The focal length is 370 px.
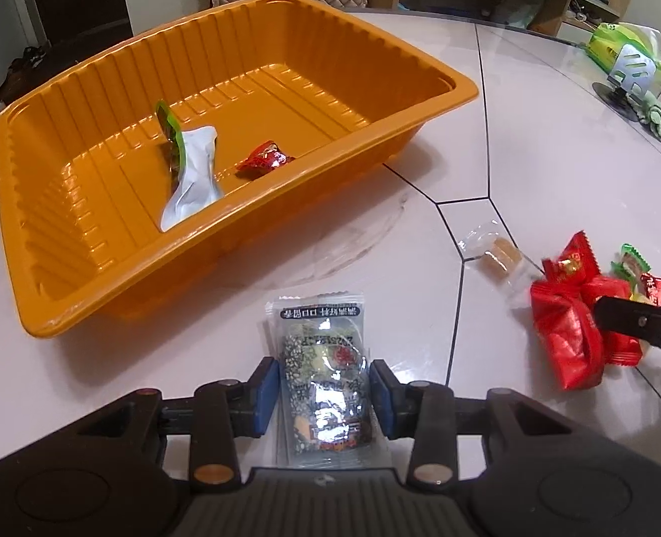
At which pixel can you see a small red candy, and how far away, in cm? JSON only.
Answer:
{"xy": [263, 159], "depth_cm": 21.8}

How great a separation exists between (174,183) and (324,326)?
125mm

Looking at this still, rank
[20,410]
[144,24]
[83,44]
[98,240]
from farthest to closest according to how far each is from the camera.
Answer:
[83,44], [144,24], [98,240], [20,410]

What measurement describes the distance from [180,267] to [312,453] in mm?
104

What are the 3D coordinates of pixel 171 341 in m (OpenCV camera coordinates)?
(-0.082, 0.037, 0.178)

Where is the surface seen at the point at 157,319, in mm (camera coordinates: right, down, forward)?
(-93, 27, 184)

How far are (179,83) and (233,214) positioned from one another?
0.203 meters

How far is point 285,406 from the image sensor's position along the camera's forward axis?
14.1cm

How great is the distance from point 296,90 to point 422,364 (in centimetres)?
23.9

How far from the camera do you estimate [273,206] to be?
18.5 cm

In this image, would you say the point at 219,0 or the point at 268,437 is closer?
the point at 268,437

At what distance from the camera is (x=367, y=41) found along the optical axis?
0.240 m

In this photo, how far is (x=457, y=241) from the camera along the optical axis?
22.5 cm

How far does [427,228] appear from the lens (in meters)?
0.228

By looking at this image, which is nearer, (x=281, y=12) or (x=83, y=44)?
(x=281, y=12)

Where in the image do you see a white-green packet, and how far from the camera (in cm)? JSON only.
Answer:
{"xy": [190, 172], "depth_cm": 19.8}

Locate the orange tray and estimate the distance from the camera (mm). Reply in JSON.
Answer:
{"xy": [82, 270], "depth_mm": 170}

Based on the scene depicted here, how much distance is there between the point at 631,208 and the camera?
0.883ft

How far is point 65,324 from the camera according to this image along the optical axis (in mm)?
108

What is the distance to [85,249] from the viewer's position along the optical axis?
0.193 metres
